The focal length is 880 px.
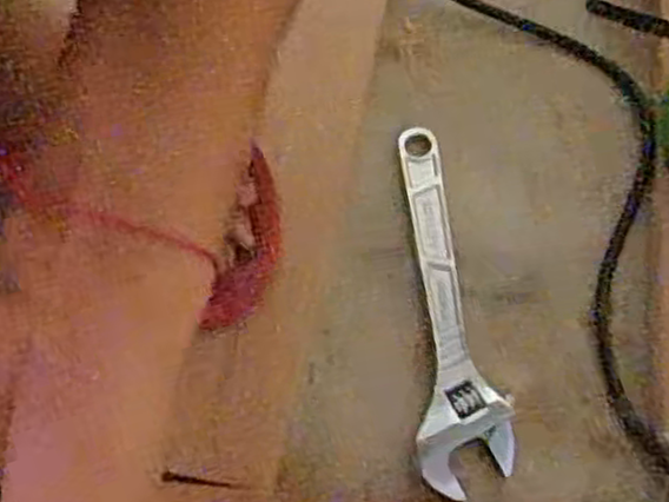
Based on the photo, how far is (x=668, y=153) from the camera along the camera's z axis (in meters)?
0.468

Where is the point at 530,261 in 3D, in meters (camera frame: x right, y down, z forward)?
(0.108, 0.005, 0.479)

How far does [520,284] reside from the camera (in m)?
0.470

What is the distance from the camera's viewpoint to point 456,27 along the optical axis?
0.521 m

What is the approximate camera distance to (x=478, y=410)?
1.398 feet

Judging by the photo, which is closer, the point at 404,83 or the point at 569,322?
the point at 569,322

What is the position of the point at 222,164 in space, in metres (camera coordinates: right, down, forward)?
(-0.037, -0.029, 0.293)

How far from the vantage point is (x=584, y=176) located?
489 millimetres

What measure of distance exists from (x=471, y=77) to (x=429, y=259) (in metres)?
0.125

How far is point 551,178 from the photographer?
1.620 ft

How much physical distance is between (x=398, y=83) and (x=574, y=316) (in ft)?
0.553

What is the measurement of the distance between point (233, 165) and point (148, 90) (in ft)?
0.120

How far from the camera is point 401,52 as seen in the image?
0.519 metres

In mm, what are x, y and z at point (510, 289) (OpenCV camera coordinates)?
(94, 20, 468)

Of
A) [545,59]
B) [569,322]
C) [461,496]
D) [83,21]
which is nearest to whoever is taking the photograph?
[83,21]

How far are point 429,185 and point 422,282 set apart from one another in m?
0.056

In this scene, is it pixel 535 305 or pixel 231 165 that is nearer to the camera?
pixel 231 165

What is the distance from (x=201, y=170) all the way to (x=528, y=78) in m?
0.279

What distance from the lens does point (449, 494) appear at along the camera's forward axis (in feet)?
1.363

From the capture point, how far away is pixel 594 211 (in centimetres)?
48.5

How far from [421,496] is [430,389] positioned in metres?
0.052

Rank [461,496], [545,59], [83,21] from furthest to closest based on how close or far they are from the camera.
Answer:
[545,59], [461,496], [83,21]

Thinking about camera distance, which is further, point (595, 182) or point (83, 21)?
point (595, 182)
